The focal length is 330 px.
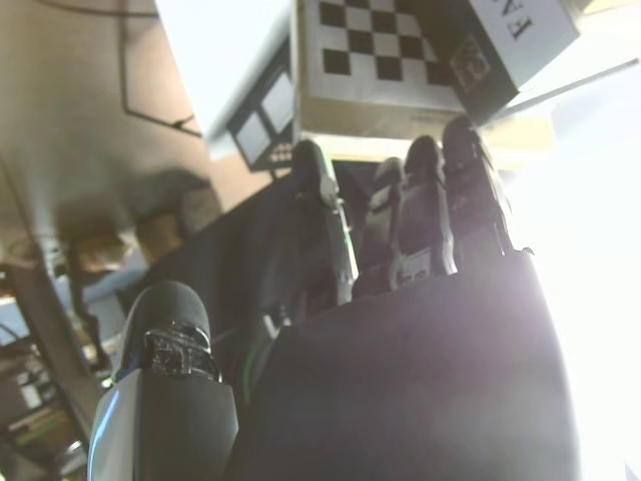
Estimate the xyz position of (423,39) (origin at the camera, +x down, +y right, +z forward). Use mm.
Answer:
(-124, 46, 189)

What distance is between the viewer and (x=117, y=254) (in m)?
2.51

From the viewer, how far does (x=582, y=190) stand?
0.47m

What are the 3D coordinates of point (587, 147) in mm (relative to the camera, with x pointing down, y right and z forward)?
(-146, 331, 442)

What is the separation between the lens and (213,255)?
103.4cm

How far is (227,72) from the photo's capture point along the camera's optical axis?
1.372ft

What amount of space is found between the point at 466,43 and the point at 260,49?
1.046ft

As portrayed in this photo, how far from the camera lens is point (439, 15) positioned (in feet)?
0.58

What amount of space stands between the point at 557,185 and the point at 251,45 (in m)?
0.47

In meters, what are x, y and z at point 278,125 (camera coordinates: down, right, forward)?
(-0.184, -0.090, 0.467)

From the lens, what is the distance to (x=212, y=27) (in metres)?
0.34

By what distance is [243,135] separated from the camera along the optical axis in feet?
1.72

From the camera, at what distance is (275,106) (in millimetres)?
461

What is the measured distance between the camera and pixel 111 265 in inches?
97.99
